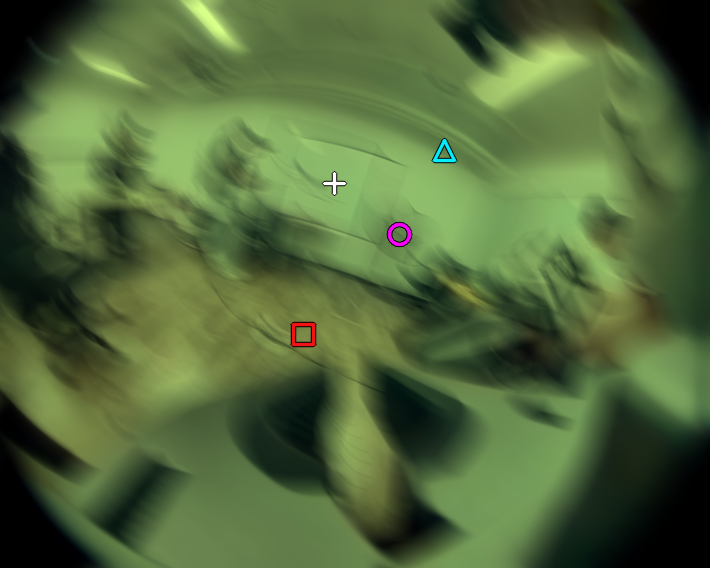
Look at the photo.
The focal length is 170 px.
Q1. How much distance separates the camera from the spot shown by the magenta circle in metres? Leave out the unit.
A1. 2.41

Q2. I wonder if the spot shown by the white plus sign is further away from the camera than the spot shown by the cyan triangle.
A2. No

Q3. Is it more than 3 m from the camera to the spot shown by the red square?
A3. No

